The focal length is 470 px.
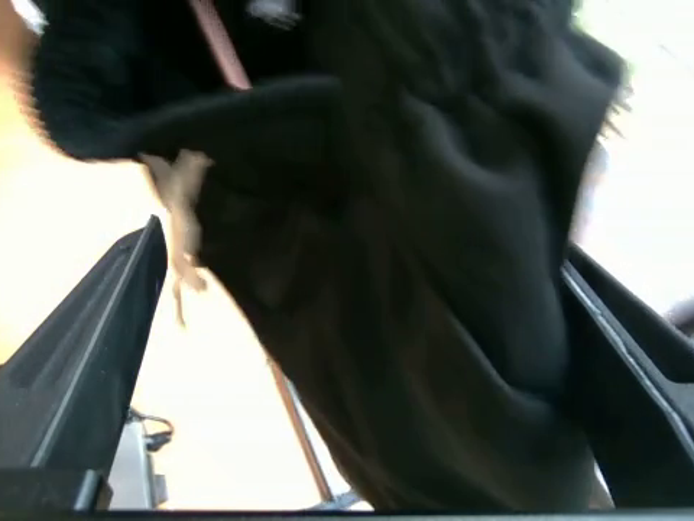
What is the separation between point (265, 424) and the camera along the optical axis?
1.196 metres

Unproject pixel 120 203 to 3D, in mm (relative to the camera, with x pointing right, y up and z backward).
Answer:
(-679, 171, -1352)

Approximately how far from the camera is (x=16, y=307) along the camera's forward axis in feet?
3.713

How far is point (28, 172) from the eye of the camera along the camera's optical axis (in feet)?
4.390

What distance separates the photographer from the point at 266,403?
1.225 metres

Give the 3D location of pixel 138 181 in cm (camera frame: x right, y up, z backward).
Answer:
(-64.7, 24.4, -140.0)

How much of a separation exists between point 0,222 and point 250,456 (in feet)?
3.146

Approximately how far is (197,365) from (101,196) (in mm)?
596

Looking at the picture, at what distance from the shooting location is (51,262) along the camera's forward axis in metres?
1.214

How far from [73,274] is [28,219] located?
0.242 meters

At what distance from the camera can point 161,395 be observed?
45.42 inches

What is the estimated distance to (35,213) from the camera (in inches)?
50.28

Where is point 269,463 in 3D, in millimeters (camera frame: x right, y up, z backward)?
(-193, -506, -1151)

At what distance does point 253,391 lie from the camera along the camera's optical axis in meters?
1.232

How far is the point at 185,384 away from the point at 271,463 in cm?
29.7

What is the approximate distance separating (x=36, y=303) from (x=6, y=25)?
119.8 centimetres

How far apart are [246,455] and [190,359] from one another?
11.34 inches

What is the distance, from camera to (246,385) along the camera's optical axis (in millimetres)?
1234
